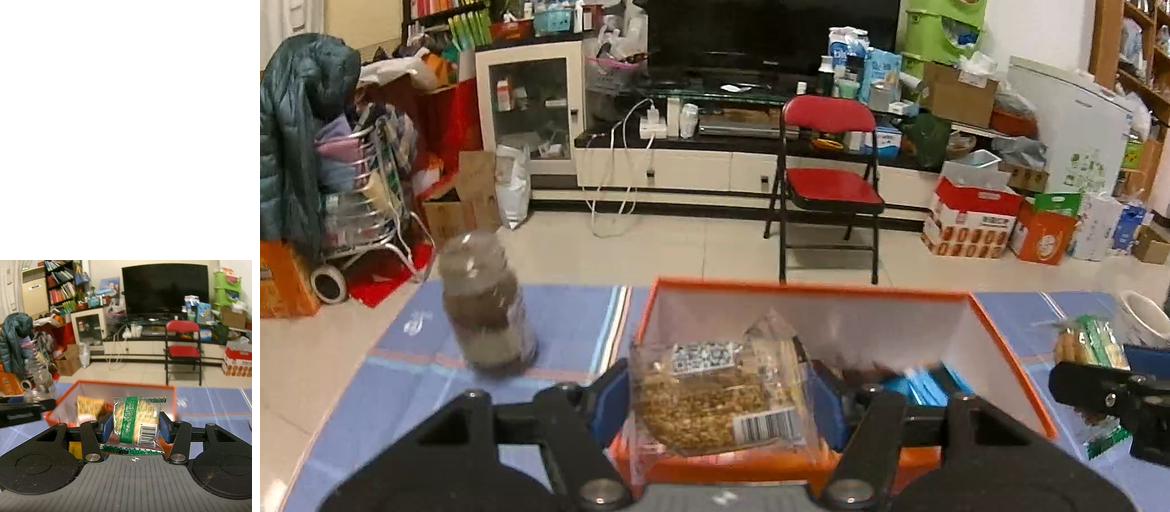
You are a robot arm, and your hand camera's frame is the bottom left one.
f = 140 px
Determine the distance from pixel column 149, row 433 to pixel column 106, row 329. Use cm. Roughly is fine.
169 centimetres or so.

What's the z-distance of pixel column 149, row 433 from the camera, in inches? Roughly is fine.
Somewhere near 5 inches.

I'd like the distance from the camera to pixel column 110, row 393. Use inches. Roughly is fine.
Approximately 16 inches.

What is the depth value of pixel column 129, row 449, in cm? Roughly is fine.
Somewhere near 11 centimetres.

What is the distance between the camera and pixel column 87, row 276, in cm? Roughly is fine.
Roughly 162 centimetres from the viewpoint.

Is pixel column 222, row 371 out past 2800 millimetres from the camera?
No.

